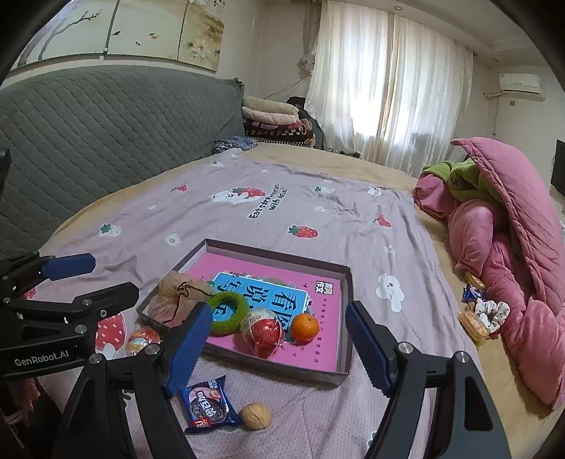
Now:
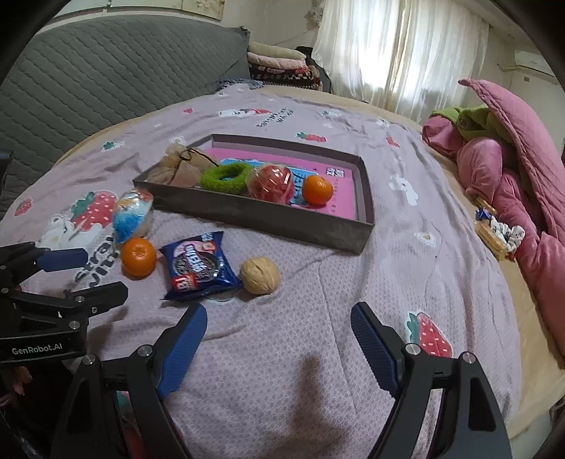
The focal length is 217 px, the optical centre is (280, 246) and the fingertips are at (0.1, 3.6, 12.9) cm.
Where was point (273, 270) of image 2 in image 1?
[267, 415]
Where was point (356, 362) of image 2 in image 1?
out of view
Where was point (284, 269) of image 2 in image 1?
[275, 408]
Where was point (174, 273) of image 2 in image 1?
[193, 416]
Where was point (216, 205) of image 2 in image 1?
[217, 351]
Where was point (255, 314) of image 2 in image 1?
[254, 441]
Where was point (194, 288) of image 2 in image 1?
[208, 426]
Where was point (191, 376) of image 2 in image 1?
out of view
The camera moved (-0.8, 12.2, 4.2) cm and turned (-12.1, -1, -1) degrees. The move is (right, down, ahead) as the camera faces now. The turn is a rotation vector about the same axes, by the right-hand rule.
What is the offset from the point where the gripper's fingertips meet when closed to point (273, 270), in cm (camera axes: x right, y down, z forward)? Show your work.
In image 1: (267, 415)
Lens distortion: too large to triangulate
Estimated depth ≈ 17.7 cm
Right of the camera = (x - centre x) × depth / focal length = (273 - 280) × 17.7 / 217 = -0.6 cm
Down from the camera = (y - centre y) × depth / focal length = (270 - 246) × 17.7 / 217 = 2.0 cm
Offset = (right, down, depth) - fingertips = (-0.6, 2.0, 17.7) - (0.1, 3.6, 12.9) = (-0.7, -1.6, 4.8) cm
Between the fingers? no
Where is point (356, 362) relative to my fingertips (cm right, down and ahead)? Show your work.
In image 1: out of view, so can't triangulate
Estimated depth ≈ 13.9 cm
Right of the camera ≈ 5.7 cm
Down from the camera ≈ 8.7 cm
Offset = (right, down, depth) - fingertips = (5.7, 8.7, 13.9) - (0.1, 3.6, 12.9) = (5.6, 5.1, 1.0) cm
Between the fingers? no
